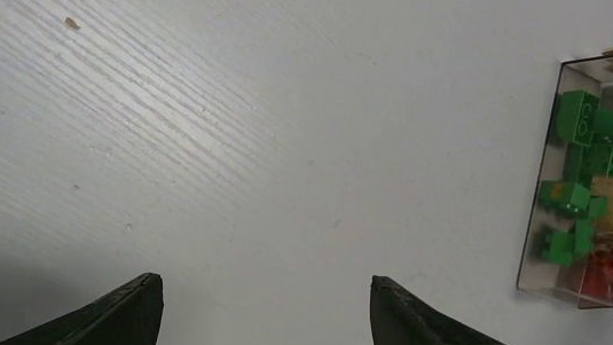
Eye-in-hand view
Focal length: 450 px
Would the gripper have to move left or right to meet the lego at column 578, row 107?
right
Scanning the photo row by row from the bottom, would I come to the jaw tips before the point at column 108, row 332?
no
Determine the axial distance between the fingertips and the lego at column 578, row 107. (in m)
about 0.270 m
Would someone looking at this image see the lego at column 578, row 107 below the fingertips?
no
